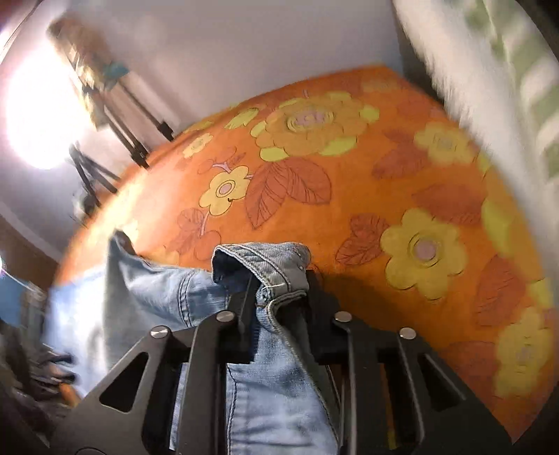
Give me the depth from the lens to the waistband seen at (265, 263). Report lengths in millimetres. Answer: 100
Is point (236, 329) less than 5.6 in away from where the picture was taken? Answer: Yes.
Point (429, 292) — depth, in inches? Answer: 4.0
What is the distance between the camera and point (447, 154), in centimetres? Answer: 14.2
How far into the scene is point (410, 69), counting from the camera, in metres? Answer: 0.288
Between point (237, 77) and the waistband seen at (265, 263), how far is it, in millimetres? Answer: 394
